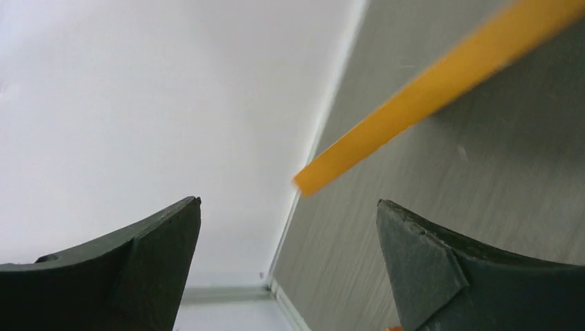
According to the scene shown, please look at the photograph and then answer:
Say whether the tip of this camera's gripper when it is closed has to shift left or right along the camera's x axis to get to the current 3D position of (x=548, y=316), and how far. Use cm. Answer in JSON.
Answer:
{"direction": "right", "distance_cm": 4.9}

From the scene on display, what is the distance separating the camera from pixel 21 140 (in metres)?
0.474

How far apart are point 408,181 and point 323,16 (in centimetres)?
40.7

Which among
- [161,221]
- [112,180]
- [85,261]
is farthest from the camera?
[112,180]

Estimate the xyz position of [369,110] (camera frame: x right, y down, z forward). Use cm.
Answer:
(15.0, -11.0, 57.7)

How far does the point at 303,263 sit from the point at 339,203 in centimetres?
16.3

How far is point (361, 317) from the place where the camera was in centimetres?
50.1

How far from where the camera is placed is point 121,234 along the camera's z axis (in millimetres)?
96

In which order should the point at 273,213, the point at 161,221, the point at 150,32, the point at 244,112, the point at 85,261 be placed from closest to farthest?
the point at 85,261 → the point at 161,221 → the point at 150,32 → the point at 244,112 → the point at 273,213

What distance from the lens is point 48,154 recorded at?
0.497m

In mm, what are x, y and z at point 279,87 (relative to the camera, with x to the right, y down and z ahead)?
(-28, -174, 651)

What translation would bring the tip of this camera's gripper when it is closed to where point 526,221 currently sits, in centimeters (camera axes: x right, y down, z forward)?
(27.1, 4.4, 18.9)

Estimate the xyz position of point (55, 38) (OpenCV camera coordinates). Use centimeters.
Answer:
(-36.5, -19.9, 45.5)

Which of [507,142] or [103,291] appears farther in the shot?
[507,142]

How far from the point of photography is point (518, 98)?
14.48 inches

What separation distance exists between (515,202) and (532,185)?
2.6cm

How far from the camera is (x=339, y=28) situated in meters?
0.671

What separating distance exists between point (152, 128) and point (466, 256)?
0.581 meters

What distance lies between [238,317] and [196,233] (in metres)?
0.642

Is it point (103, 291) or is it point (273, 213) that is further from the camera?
point (273, 213)

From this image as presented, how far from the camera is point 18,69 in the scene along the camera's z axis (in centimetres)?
44.7

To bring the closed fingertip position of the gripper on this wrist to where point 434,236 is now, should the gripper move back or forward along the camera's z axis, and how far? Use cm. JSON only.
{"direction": "back", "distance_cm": 5.7}

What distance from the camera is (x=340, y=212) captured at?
1.940 ft

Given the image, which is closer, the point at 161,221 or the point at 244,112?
the point at 161,221

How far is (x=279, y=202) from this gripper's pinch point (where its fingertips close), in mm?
601

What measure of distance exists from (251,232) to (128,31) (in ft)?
1.609

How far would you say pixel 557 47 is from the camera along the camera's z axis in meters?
0.345
